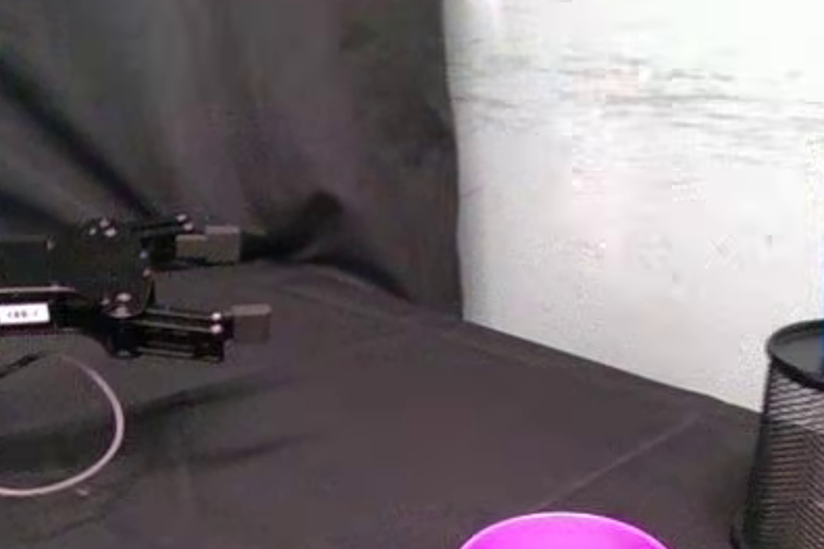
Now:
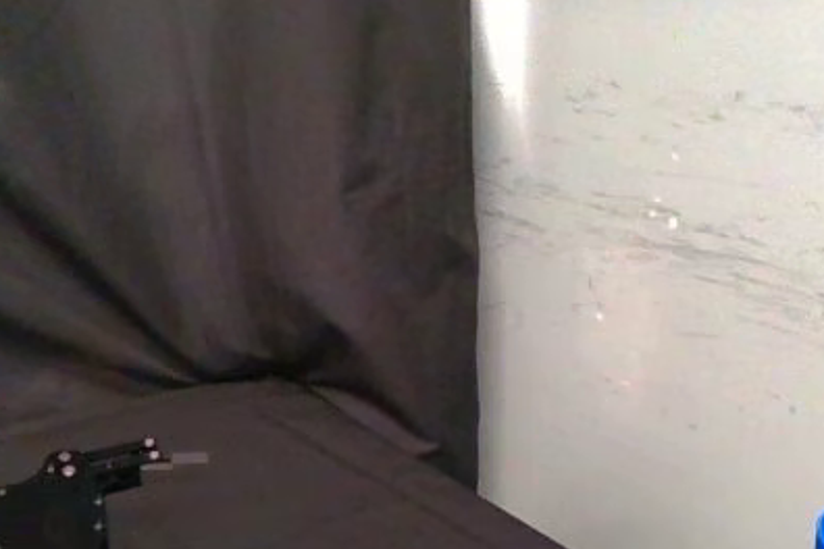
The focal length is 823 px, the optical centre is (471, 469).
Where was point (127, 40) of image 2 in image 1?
out of view
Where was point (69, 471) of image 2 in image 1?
[111, 232]
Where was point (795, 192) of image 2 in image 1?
[763, 21]
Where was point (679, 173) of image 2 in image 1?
[648, 22]
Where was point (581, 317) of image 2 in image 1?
[559, 186]
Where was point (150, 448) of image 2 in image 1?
[183, 221]
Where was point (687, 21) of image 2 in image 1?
out of view
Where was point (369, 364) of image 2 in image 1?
[357, 236]
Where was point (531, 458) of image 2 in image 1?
hidden
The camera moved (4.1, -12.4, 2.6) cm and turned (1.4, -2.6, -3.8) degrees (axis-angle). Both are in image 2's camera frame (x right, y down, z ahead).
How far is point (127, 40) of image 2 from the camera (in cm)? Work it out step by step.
In image 1: out of view, so can't triangulate
Depth ≈ 66.8 cm
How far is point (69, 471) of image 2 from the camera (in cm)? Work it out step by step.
In image 1: (111, 232)
Lens distortion: small
Without the rotation = (111, 232) rotated by (-1.4, 2.6, 3.8) degrees = (172, 236)
Disparity in y = 236 - 471 = -235 px
Pixels from centre = 236 - 469 = -233 px
Depth = (focal length × move down - pixels from centre × move ahead) / disparity = (823 × (-12.4) - (-233) × 2.6) / (-235) = (-10205.2 - (-605.8)) / (-235) = -9599.4 / (-235) = 40.8 cm
